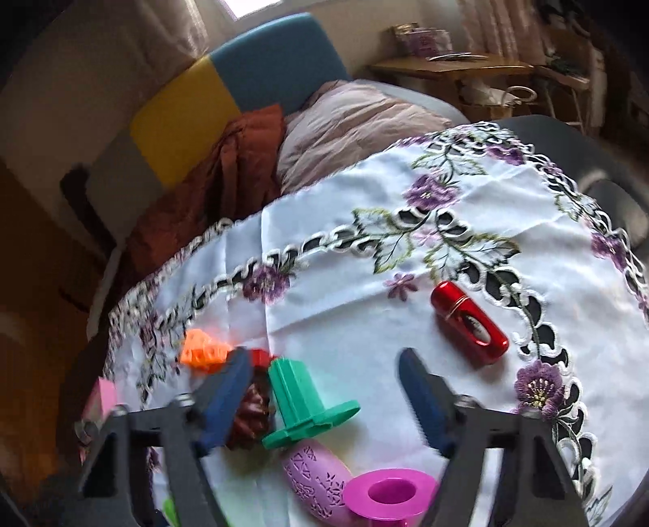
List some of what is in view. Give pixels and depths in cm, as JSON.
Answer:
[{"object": "padded chair", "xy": [252, 81], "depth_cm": 56.2}, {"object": "red cylinder case", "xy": [468, 320], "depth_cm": 14.9}, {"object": "teal spool", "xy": [299, 405], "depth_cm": 15.0}]

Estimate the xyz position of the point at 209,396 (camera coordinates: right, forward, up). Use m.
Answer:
(-0.040, 0.074, -0.039)

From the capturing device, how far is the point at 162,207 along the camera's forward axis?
2.099 feet

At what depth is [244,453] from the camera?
170 millimetres

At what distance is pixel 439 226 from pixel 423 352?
0.12 metres

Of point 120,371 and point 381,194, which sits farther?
point 120,371

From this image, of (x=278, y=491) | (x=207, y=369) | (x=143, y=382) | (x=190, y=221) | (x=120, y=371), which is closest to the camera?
(x=278, y=491)

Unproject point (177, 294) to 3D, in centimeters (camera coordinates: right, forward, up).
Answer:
(-21.7, 32.8, -1.5)

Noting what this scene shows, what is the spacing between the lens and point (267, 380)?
18.9 centimetres

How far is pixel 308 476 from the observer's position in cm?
12.6

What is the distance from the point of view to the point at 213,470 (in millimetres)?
167

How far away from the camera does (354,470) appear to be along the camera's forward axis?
0.14m

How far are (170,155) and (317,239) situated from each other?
74.0 centimetres

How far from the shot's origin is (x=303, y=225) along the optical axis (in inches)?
11.62

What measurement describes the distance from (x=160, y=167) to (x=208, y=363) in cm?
79.9

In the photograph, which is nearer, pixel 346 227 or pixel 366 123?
pixel 346 227

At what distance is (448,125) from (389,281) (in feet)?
1.21

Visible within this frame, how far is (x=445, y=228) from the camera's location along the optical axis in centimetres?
21.8
